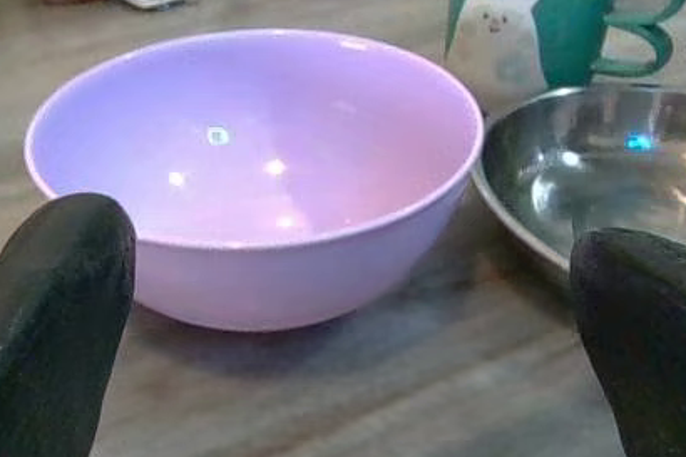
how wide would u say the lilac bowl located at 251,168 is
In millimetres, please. About 119mm.
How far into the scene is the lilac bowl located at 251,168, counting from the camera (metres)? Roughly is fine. It's 0.27m away.
